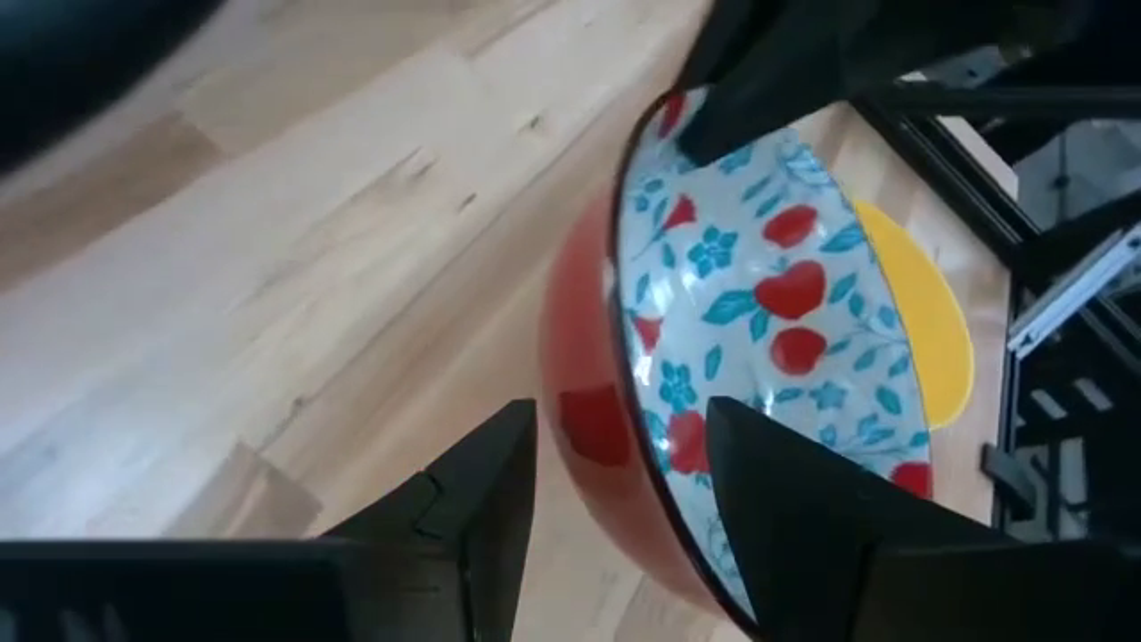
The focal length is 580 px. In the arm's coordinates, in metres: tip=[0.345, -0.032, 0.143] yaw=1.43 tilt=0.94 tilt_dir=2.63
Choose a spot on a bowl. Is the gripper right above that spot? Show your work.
Bowl: at (719, 295)
Spot straight below the gripper: (429, 538)
Gap right in the image ~ 0.046 m
Gap up in the image ~ 0.054 m
Image right, in the arm's axes = (cos(yaw), sin(yaw)) = (cos(1.43), sin(1.43)) = (0.140, 0.990)
Image up, in the arm's axes = (-sin(yaw), cos(yaw)) = (-0.990, 0.140)
Move = gap right * image right + gap up * image up = 0.046 * (0.140, 0.990) + 0.054 * (-0.990, 0.140) = (-0.047, 0.053) m
Goal = tip + move = (0.345, -0.032) + (-0.047, 0.053) = (0.298, 0.021) m
Length of the move = sqrt((-0.047)**2 + 0.053**2) = 0.071 m
Lined up (within 0.02 m)? 0.071 >= 0.02, so no
